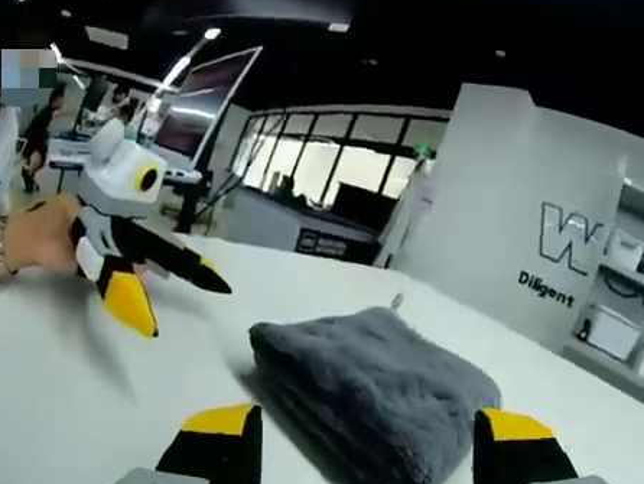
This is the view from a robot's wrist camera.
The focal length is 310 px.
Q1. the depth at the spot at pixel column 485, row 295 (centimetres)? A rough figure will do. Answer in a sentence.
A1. The z-distance from the camera to the spot at pixel column 485, row 295 is 233 centimetres.

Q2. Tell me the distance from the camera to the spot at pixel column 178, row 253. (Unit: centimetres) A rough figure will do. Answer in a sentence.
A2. In camera coordinates, the spot at pixel column 178, row 253 has a depth of 29 centimetres.

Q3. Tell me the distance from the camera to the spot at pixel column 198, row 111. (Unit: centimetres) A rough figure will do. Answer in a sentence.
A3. Looking through the camera, the spot at pixel column 198, row 111 is about 50 centimetres away.

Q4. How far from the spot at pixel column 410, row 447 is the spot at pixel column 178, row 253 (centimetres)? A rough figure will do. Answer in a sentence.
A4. The distance from the spot at pixel column 178, row 253 to the spot at pixel column 410, row 447 is 27 centimetres.

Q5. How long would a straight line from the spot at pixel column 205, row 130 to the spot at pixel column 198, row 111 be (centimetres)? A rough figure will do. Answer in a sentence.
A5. As the crow flies, the spot at pixel column 205, row 130 to the spot at pixel column 198, row 111 is 9 centimetres.

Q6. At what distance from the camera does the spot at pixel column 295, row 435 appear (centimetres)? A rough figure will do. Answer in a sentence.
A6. From where the picture was taken, the spot at pixel column 295, row 435 is about 19 centimetres away.

